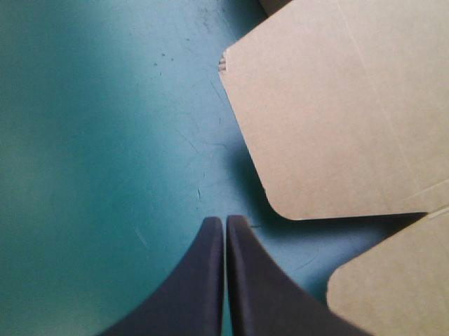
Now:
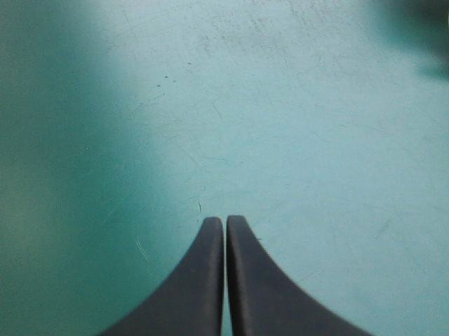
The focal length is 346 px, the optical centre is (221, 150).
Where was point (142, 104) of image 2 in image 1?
[139, 85]
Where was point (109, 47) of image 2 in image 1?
[103, 21]
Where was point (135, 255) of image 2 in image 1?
[135, 242]
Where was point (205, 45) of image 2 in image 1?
[205, 18]
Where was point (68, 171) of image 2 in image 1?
[65, 155]
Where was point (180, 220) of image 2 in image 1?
[179, 207]
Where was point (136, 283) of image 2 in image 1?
[137, 269]
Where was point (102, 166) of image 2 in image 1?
[99, 151]
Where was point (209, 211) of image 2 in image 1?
[208, 199]
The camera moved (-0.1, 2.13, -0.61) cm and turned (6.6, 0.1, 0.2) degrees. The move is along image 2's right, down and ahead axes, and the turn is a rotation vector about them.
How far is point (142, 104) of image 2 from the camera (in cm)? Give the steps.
Same point in image 1: (139, 85)
Lens distortion: small
Corrected for the turn = (139, 85) rotated by (-6.6, -0.1, -0.2) degrees = (139, 126)
Disparity in y = 126 - 104 = 22 px
Pixels from centre = 126 - 150 = -24 px
Depth = (focal length * move down - pixels from centre * move ahead) / disparity = (346 * 2.13 - (-24) * (-0.61)) / 22 = (736.98 - 14.64) / 22 = 722.34 / 22 = 32.8 cm
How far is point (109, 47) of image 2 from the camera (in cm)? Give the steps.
Same point in image 1: (103, 21)
Lens distortion: small
Corrected for the turn = (103, 21) rotated by (-6.6, -0.1, -0.2) degrees = (106, 65)
Disparity in y = 65 - 47 = 18 px
Pixels from centre = 65 - 150 = -85 px
Depth = (focal length * move down - pixels from centre * move ahead) / disparity = (346 * 2.13 - (-85) * (-0.61)) / 18 = (736.98 - 51.85) / 18 = 685.13 / 18 = 38.1 cm
